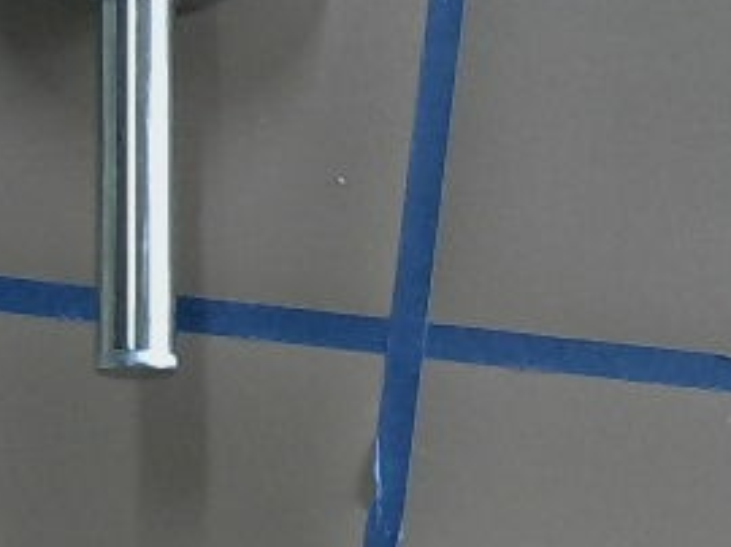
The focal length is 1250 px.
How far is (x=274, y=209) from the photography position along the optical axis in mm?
350

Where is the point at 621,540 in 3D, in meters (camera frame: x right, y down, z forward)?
(0.069, 0.072, 0.330)

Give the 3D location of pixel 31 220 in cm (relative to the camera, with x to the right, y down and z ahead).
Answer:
(-9.2, -1.4, 35.7)

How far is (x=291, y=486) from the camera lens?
34.1 centimetres

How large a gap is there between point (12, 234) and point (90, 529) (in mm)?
85

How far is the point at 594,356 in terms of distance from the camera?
0.337 m

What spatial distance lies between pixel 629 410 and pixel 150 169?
140 millimetres

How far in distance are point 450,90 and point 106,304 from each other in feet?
0.378

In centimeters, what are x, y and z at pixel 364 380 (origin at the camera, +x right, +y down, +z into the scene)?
(0.0, 2.9, 34.2)

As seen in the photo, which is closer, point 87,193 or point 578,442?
point 578,442

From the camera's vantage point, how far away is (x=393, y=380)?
341 millimetres

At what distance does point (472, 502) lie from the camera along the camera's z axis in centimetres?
33.5

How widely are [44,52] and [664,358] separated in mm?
192

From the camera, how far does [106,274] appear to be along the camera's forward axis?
0.297m

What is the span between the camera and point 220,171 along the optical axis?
1.159 ft

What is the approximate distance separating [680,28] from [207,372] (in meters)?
0.161

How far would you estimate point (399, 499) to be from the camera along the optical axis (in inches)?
13.28

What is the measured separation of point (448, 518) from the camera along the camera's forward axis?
1.100 ft

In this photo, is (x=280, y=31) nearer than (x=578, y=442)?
No

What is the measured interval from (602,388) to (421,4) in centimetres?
11.8
